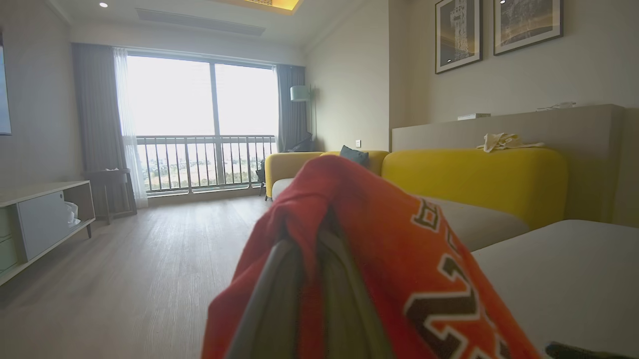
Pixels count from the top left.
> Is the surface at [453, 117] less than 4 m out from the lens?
Yes
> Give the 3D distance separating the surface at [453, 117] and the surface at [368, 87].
0.95 m
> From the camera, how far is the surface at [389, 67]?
2.37 m
